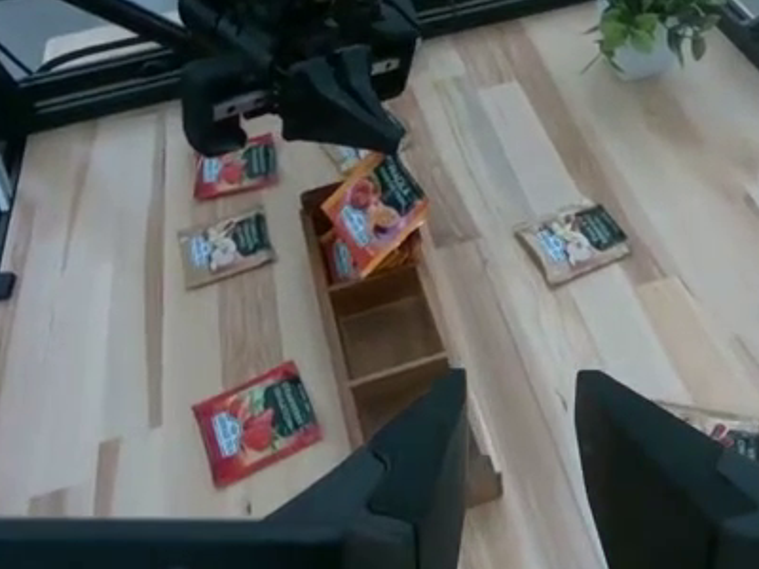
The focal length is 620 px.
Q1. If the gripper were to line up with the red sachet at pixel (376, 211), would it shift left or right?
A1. left

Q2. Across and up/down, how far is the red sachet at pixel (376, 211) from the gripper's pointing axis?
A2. left 7.1 cm, then down 4.8 cm

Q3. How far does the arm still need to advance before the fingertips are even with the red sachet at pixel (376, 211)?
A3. 32.4 cm

